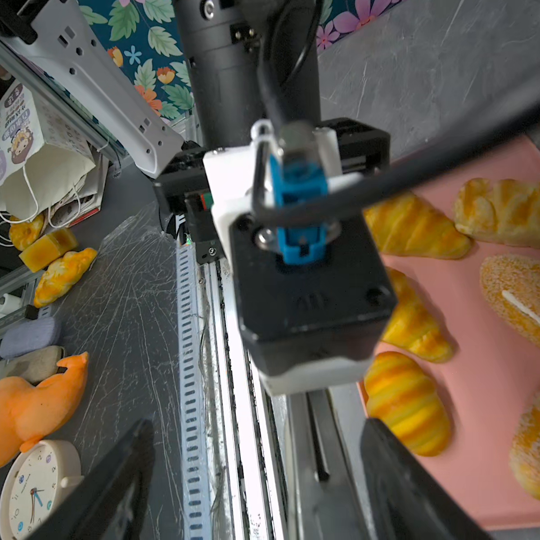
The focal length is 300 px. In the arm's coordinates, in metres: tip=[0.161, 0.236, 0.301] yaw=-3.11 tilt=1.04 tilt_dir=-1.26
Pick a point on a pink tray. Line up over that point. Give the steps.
Pink tray: at (490, 379)
Going straight down, the gripper lands at: (364, 439)
Error right in the picture ≈ 0.128 m
Error up in the picture ≈ 0.047 m
Picture right, in the arm's axes = (cos(yaw), sin(yaw)) = (cos(-3.11), sin(-3.11)) = (-1.000, -0.032)
Picture up, in the arm's axes = (-sin(yaw), cos(yaw)) = (0.032, -1.000)
Move = error right × picture right + error up × picture up = 0.128 × (-1.000, -0.032) + 0.047 × (0.032, -1.000) = (-0.126, -0.051) m
New position = tip + move = (0.161, 0.236) + (-0.126, -0.051) = (0.035, 0.185) m
Distance to move = √((-0.126)² + (-0.051)²) = 0.136 m
Already lined up (within 0.02 m)? 0.136 ≥ 0.02, so no
